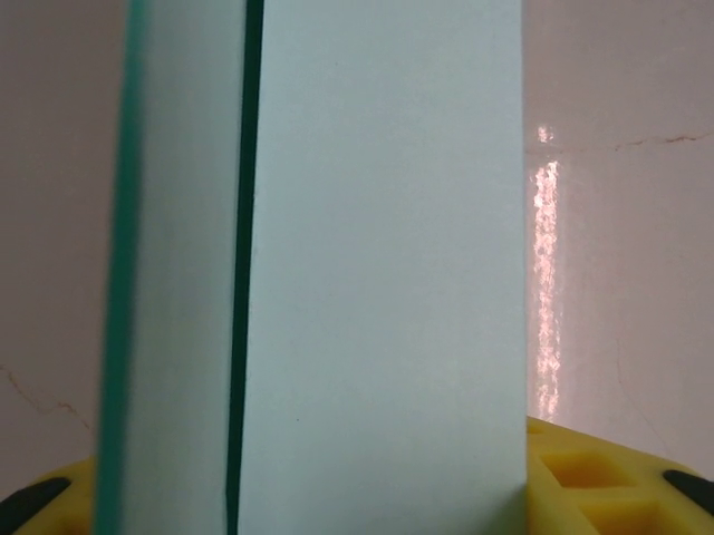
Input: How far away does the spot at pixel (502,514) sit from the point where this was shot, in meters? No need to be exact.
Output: The z-distance from the camera to the spot at pixel (502,514) is 0.06 m.
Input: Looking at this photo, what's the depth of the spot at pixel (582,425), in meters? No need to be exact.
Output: The spot at pixel (582,425) sits 0.17 m from the camera.
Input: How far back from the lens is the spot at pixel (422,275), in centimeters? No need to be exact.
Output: The camera is separated from the spot at pixel (422,275) by 7 cm.
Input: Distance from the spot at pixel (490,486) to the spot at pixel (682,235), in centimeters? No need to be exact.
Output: The real-world distance between the spot at pixel (682,235) and the spot at pixel (490,486) is approximately 17 cm.
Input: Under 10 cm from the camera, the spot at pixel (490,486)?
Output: Yes.
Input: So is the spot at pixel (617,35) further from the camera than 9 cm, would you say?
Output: Yes.
